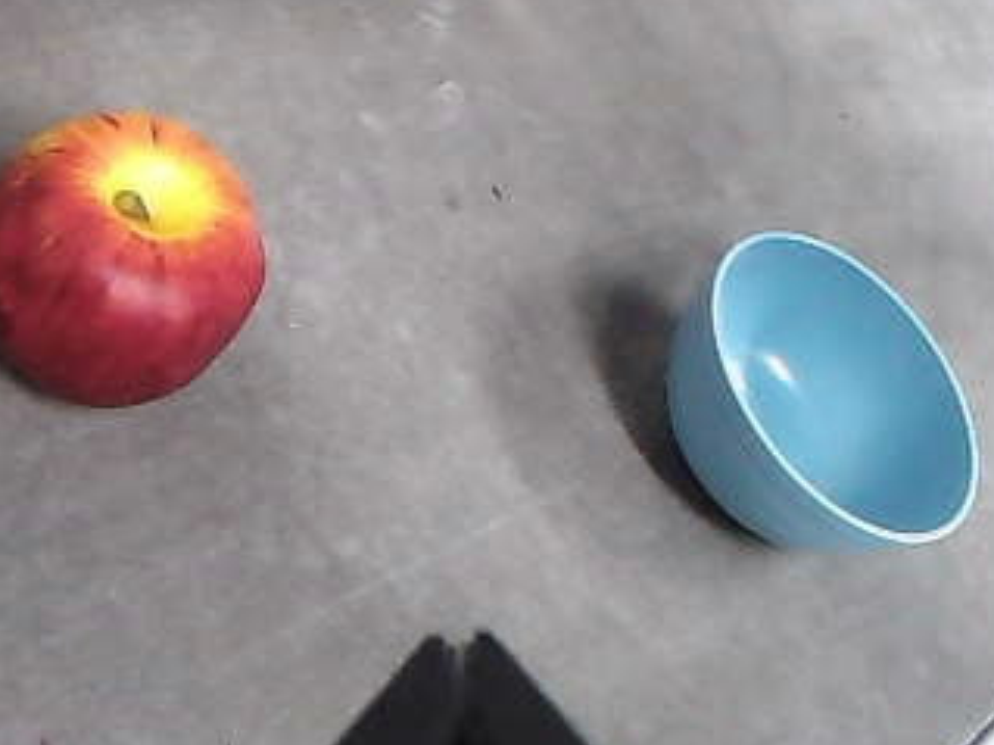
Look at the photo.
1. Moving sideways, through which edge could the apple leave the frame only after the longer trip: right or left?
right
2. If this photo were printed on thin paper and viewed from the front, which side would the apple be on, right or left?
left
